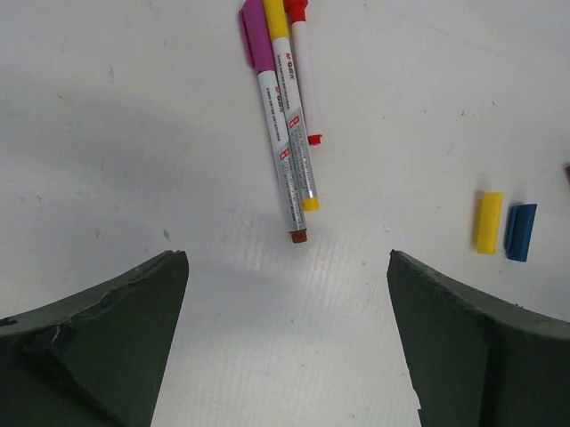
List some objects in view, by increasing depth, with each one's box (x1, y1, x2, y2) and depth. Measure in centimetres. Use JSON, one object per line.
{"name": "purple marker", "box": [239, 0, 307, 244], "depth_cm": 19.4}
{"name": "yellow marker", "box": [263, 0, 319, 211], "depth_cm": 19.5}
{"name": "yellow block", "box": [263, 0, 289, 41], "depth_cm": 19.5}
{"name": "red marker", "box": [283, 0, 322, 146], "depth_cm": 20.3}
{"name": "yellow marker", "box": [476, 192, 502, 254], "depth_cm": 23.0}
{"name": "blue block", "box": [504, 204, 537, 262], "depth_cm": 24.0}

